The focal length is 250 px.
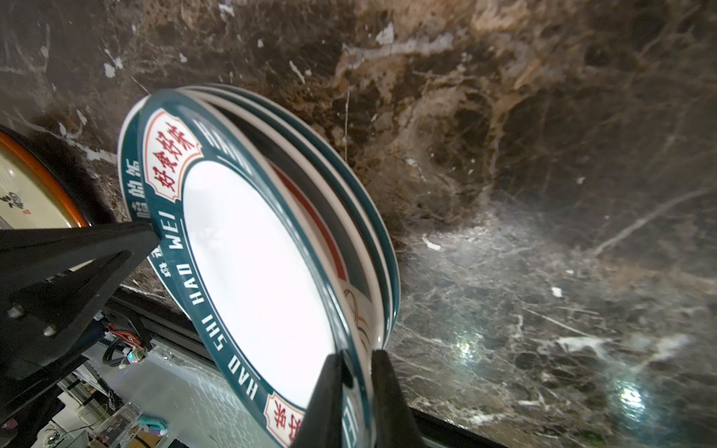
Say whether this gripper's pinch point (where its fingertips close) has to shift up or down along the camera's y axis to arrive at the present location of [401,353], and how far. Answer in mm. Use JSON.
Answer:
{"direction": "down", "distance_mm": 34}

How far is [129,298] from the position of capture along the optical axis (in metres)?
0.327

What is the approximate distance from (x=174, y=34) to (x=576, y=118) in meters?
0.181

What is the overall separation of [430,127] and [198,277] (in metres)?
0.180

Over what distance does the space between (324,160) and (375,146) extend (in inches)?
1.18

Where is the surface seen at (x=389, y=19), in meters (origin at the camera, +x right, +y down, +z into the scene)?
(0.011, -0.069, 0.091)

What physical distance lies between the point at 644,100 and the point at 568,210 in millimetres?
38

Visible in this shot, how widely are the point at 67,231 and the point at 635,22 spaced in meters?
0.255

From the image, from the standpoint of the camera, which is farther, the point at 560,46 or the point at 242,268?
the point at 242,268

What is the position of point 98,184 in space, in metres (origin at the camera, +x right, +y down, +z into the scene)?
(-0.231, -0.031, 0.222)

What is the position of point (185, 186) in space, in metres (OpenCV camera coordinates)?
(-0.099, -0.019, 0.143)

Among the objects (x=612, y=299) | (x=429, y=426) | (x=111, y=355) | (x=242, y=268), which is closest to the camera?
(x=612, y=299)

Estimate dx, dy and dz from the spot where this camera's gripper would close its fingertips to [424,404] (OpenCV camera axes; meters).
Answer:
(0.051, 0.078, 0.093)

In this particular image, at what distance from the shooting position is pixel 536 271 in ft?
0.368

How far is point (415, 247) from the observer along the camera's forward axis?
130 mm

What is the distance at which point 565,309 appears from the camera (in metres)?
0.115

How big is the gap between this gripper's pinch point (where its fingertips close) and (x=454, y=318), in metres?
0.072

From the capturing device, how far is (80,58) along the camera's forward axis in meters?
0.160

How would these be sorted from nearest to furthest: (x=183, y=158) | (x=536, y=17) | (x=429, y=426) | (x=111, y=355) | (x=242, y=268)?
(x=536, y=17) < (x=183, y=158) < (x=242, y=268) < (x=429, y=426) < (x=111, y=355)

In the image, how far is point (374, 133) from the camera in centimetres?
11.2

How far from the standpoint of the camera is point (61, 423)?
35.96 inches

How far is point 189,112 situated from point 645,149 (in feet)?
0.526

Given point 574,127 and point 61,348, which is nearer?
point 574,127

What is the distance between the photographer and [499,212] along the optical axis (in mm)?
107

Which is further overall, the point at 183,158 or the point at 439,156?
the point at 183,158

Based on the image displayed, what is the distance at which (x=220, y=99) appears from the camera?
9.9 centimetres

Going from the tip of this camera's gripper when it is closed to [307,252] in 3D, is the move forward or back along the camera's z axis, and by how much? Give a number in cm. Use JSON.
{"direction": "back", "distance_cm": 2.0}
